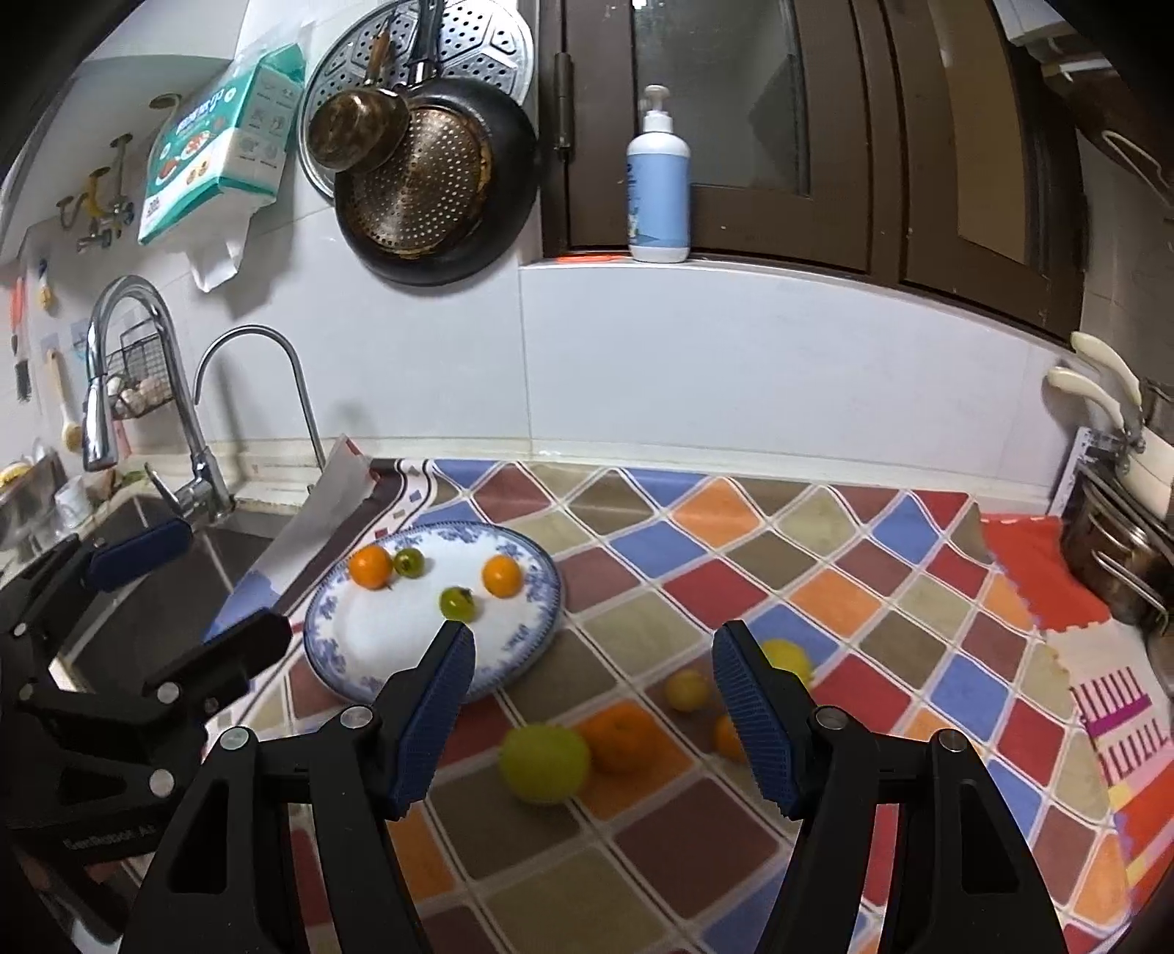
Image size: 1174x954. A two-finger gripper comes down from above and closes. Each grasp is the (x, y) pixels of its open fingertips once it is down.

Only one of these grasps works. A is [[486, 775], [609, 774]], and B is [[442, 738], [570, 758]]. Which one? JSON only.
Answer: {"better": "A", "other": "finger_hits_object"}

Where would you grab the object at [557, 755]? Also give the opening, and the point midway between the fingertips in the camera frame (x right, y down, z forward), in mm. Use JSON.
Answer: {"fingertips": [[497, 802], [589, 738]], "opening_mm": 66, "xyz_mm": [-27, 146, 218]}

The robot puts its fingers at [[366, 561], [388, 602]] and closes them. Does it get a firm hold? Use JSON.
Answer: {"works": true}

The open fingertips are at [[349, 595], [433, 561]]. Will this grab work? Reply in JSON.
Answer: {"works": true}

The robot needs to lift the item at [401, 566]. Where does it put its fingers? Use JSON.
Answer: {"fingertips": [[351, 594], [429, 557]]}

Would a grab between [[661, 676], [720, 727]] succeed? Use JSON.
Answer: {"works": false, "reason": "blocked"}

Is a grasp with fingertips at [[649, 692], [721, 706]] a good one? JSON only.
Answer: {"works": true}

